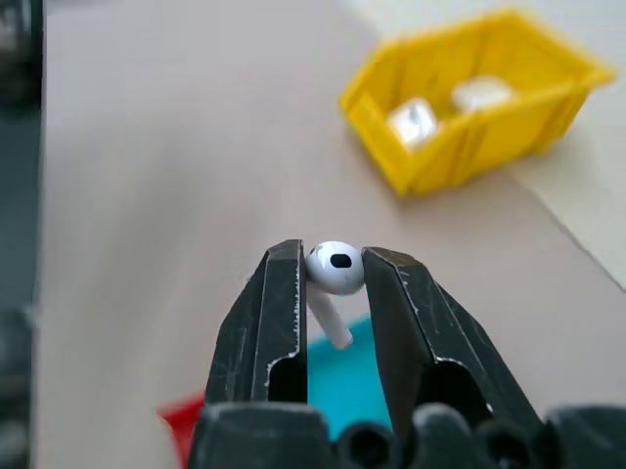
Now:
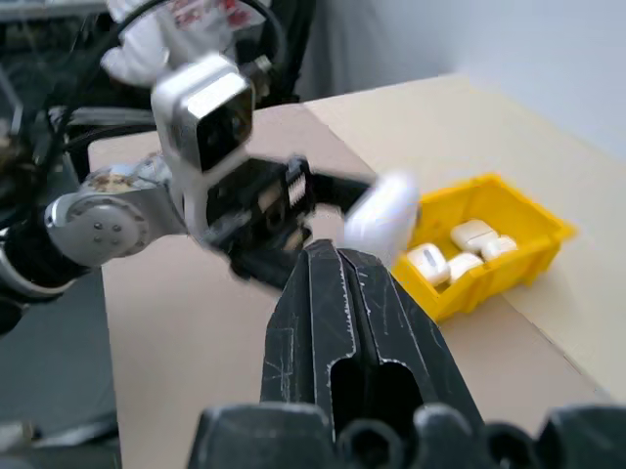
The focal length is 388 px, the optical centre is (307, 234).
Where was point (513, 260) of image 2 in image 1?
[515, 110]
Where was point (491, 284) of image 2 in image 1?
[487, 148]
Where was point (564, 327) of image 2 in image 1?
[579, 203]
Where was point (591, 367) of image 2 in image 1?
[603, 249]
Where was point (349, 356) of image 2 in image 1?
on the gripper
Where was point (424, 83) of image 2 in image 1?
out of view
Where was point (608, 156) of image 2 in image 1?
out of view
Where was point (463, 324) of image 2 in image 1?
[445, 197]
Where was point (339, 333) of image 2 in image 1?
on the gripper
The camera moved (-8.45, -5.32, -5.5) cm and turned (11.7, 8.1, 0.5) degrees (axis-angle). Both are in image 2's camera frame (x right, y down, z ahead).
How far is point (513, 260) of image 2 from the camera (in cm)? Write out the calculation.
In image 1: (515, 110)
Lens distortion: small
Without the rotation = (515, 110) rotated by (-11.7, -8.1, -0.5) degrees = (441, 197)
Shift in x = 441 - 513 = -72 px
Pixels from centre = 441 - 307 = 134 px
Depth = (focal length * move right - pixels from centre * move ahead) / shift = (388 * (-8.45) - 134 * (-5.5)) / (-72) = (-3278.6 - (-737)) / (-72) = -2541.6 / (-72) = 35.3 cm
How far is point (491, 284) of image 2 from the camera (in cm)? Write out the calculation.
In image 1: (487, 148)
Lens distortion: small
Without the rotation = (487, 148) rotated by (-11.7, -8.1, -0.5) degrees = (420, 230)
Shift in x = 420 - 491 = -71 px
Pixels from centre = 420 - 307 = 113 px
Depth = (focal length * move right - pixels from centre * move ahead) / shift = (388 * (-8.45) - 113 * (-5.5)) / (-71) = (-3278.6 - (-621.5)) / (-71) = -2657.1 / (-71) = 37.4 cm
